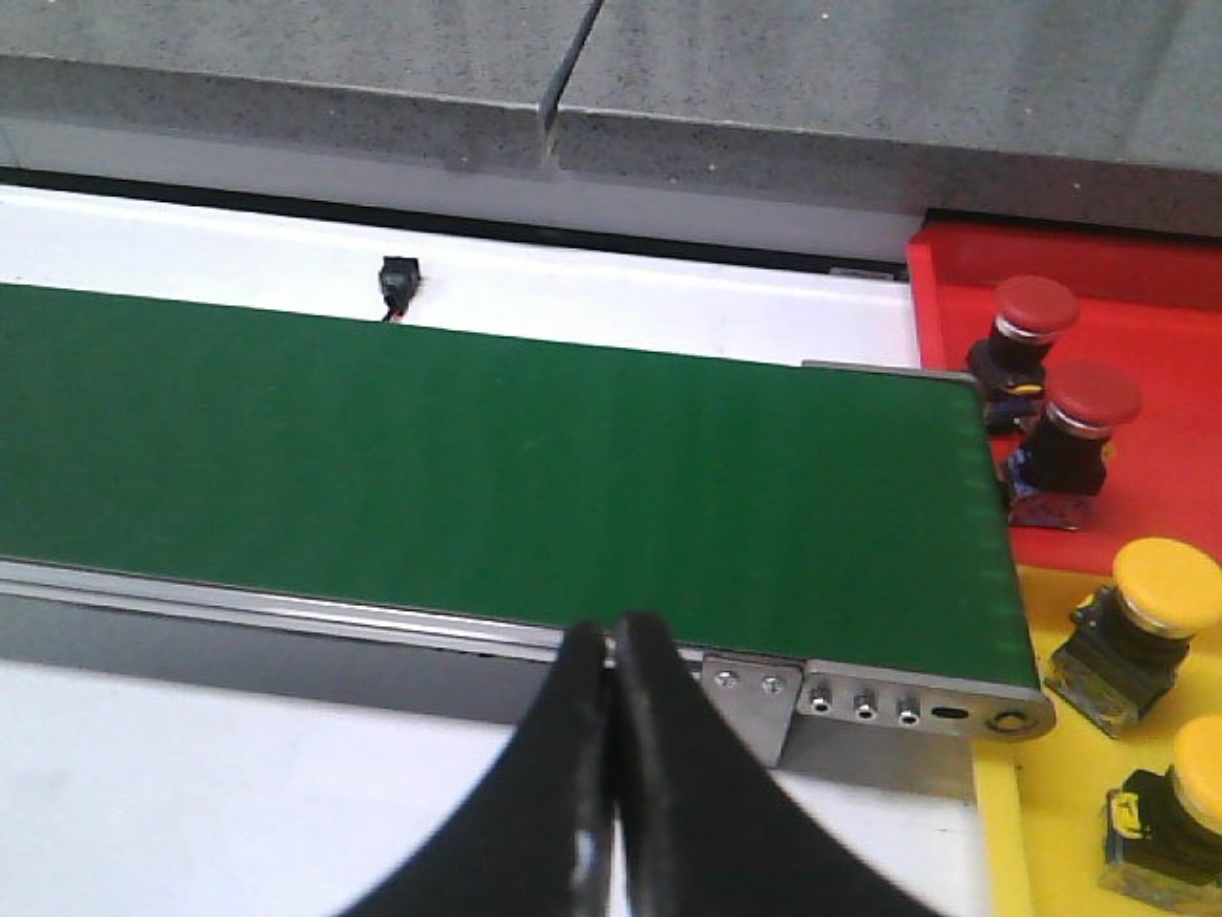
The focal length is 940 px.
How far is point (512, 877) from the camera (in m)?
0.064
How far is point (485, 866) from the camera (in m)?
0.066
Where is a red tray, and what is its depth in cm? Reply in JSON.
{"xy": [1152, 295], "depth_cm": 54.8}
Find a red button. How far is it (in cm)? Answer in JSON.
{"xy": [1093, 392], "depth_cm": 38.8}
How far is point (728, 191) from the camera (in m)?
0.546
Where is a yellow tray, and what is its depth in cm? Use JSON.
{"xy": [1041, 788], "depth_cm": 35.1}
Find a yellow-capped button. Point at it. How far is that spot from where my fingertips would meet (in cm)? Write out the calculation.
Where the fingertips would meet: pixel (629, 694), depth ≈ 11.7 cm
Yellow-capped button: pixel (1169, 581), depth ≈ 32.5 cm
Ahead = object depth - fingertip depth = 32.5 - 11.7 = 20.8 cm
Right of the fingertips ≈ 19.0 cm
Down from the fingertips ≈ 1.8 cm
Straight-line distance = sqrt(ahead^2 + right^2 + down^2) = sqrt(20.8^2 + 19.0^2 + 1.8^2) = 28.2 cm
